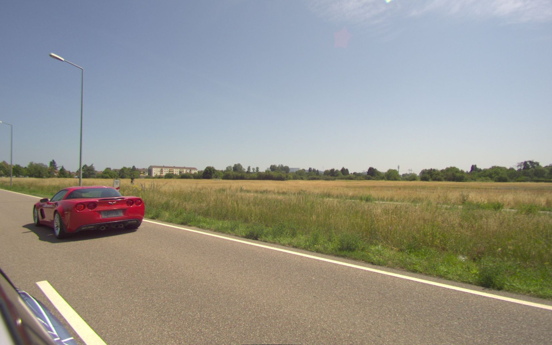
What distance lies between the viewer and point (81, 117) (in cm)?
1832

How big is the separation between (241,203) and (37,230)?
6039mm

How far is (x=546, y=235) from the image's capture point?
18.2 feet

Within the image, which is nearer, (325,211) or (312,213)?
(312,213)

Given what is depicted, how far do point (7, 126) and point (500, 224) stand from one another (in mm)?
51353

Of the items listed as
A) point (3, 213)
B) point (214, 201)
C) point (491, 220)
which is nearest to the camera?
point (491, 220)

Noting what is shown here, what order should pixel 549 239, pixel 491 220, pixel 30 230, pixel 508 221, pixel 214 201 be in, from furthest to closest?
1. pixel 214 201
2. pixel 30 230
3. pixel 491 220
4. pixel 508 221
5. pixel 549 239

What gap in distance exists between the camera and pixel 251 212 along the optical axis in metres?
8.89

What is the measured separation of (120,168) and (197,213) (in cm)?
611

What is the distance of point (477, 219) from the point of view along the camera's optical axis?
726 cm

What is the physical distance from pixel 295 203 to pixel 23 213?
1137 centimetres

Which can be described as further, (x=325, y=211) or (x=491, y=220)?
(x=325, y=211)

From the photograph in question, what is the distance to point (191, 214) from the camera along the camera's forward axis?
10412 mm

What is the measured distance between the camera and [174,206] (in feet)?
44.5

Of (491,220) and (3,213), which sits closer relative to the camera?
(491,220)

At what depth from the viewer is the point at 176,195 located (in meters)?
14.2

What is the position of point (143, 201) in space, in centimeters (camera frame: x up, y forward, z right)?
(-66, 637, -285)

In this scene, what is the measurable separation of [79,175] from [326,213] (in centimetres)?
1666

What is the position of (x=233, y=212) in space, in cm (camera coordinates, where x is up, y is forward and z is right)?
(-129, 927, -122)

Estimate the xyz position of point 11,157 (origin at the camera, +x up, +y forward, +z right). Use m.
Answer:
(1.80, 38.01, -34.51)

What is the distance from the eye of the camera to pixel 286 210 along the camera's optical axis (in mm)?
8878

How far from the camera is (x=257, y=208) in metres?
9.07

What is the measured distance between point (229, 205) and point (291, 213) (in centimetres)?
245
